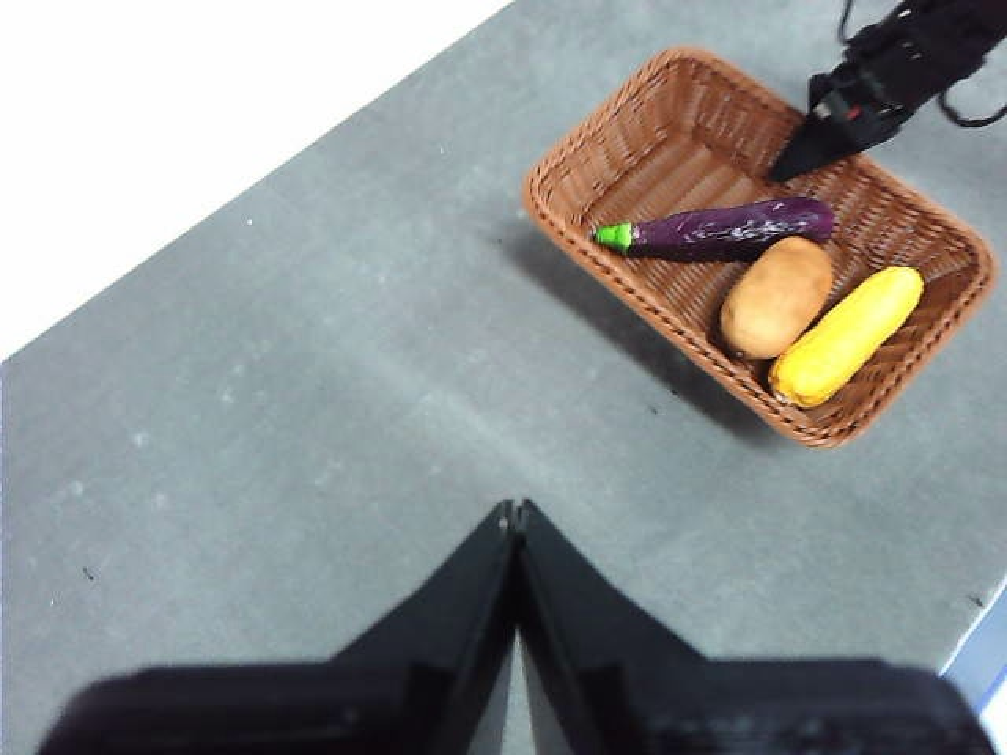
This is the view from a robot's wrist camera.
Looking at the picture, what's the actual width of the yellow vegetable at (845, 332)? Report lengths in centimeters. Approx. 4.5 centimeters
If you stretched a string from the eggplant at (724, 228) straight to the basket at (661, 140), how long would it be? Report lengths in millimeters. Approx. 142 millimeters
